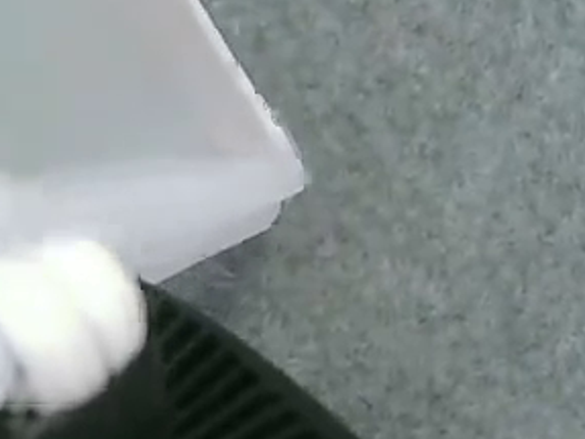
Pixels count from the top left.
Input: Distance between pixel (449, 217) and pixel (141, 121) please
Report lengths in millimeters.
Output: 122
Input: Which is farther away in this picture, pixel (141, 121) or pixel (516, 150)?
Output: pixel (516, 150)
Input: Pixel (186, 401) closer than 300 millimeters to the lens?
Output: yes
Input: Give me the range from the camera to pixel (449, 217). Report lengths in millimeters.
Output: 319
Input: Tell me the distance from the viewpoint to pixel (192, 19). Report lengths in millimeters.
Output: 270
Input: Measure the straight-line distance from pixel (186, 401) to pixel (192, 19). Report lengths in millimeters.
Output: 182
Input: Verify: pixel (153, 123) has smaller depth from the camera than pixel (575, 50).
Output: yes
